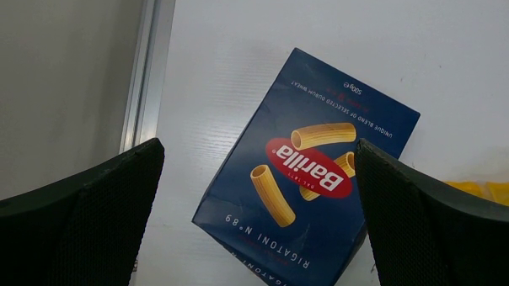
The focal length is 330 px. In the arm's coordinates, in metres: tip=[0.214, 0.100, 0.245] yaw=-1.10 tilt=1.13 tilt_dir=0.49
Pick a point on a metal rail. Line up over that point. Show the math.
Metal rail: pixel (156, 29)
Going straight down, the gripper lands at: (272, 167)
Gap right in the picture ≈ -0.153 m
Gap up in the picture ≈ 0.180 m
Picture right, in the arm's axes = (cos(yaw), sin(yaw)) = (cos(-1.10), sin(-1.10)) = (0.454, -0.891)
Picture up, in the arm's axes = (-sin(yaw), cos(yaw)) = (0.891, 0.454)
Move = gap right × picture right + gap up × picture up = -0.153 × (0.454, -0.891) + 0.180 × (0.891, 0.454) = (0.091, 0.218) m
New position = tip + move = (0.214, 0.100) + (0.091, 0.218) = (0.305, 0.318) m
Distance to move = √(0.091² + 0.218²) = 0.236 m
Lined up already (within 0.02 m)? 0.236 ≥ 0.02, so no
